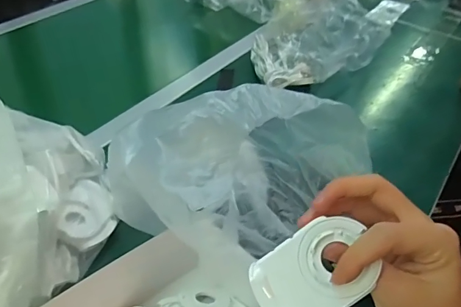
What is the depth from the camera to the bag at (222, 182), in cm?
41.3
